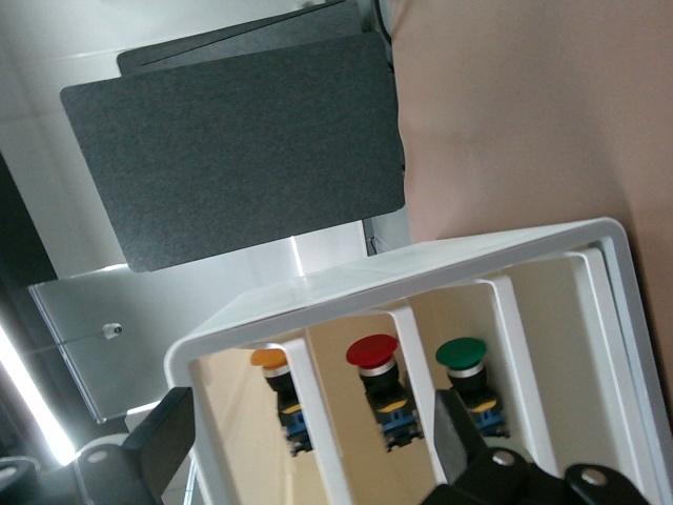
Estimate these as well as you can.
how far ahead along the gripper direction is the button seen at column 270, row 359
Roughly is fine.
~11 cm
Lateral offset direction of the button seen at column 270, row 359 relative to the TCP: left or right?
Left
